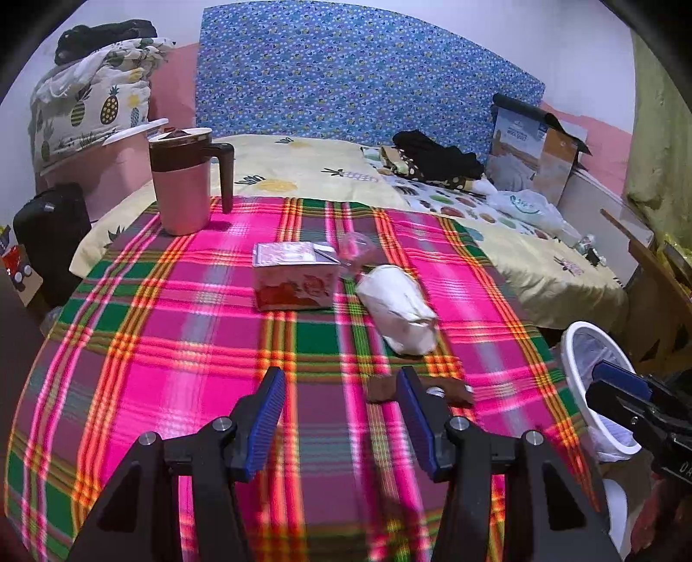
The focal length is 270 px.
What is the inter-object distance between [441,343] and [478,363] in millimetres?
42

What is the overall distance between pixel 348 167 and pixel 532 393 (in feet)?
3.145

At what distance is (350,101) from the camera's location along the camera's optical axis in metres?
1.032

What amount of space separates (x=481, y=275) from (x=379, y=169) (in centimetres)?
82.6

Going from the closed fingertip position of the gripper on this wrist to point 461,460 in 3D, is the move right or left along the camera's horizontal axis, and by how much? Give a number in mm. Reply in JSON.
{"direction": "right", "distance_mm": 33}

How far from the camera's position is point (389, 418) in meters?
0.179

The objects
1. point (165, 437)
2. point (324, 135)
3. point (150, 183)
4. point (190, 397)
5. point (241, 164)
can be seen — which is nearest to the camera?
point (165, 437)

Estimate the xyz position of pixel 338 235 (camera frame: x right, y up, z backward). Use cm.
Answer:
(-0.7, 9.2, -35.4)

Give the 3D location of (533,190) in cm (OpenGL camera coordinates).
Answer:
(91.2, 54.2, -96.0)

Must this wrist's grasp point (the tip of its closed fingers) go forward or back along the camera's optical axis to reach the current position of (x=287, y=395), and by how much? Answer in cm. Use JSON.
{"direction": "forward", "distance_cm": 5.0}

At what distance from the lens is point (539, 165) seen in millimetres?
859

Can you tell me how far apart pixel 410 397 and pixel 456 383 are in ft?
0.414

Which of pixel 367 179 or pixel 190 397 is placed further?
pixel 367 179

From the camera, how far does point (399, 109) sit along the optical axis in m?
1.065

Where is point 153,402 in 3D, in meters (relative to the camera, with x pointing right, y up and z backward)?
(-0.138, -0.073, -0.148)

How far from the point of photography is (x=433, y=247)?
0.379 metres

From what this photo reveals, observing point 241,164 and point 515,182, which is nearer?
point 241,164

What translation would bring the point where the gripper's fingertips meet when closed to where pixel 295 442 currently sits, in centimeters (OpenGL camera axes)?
(-3.1, -5.6, -2.5)

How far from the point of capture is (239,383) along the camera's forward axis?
179mm

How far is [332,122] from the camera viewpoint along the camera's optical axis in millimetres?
1106

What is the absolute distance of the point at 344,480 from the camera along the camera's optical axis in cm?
14.1

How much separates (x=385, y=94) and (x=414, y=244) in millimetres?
1150

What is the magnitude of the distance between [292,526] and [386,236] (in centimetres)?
34.6

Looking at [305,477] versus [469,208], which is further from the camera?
[469,208]

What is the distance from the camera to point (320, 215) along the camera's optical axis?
1.274 feet

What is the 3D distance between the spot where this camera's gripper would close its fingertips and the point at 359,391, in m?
0.070

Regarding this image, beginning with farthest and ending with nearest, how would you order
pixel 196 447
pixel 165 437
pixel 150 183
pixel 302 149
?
pixel 302 149 > pixel 150 183 > pixel 165 437 > pixel 196 447
